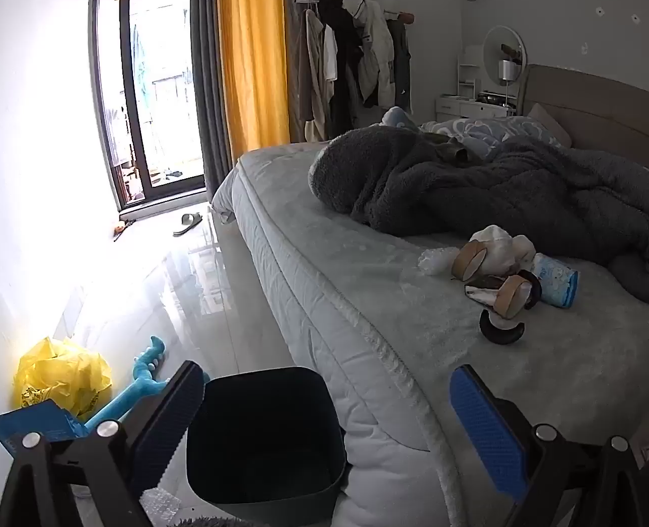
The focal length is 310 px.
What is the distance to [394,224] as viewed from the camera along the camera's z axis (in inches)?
19.61

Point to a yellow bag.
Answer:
[63,380]

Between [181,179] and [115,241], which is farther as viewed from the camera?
[181,179]

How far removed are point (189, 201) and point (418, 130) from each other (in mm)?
1741

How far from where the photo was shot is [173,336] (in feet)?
3.10

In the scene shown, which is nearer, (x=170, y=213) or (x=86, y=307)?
(x=86, y=307)

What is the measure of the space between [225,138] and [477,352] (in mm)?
1927

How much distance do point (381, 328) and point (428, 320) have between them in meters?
0.05

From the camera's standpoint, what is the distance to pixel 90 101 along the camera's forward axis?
4.753 ft

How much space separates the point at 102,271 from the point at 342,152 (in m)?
1.50

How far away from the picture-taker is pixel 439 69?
2193 mm

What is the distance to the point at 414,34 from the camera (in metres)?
1.97

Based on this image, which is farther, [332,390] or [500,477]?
[332,390]

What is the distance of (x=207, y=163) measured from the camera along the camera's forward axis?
1836mm

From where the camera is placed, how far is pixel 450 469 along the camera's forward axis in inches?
7.40

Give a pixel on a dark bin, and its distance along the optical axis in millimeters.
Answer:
(265, 444), 558 millimeters

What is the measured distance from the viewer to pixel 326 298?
1.348 ft

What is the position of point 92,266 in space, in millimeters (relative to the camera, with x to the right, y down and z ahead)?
(-1244, 0, 1325)

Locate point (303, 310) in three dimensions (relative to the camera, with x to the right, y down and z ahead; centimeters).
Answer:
(-3.1, 7.2, 46.6)
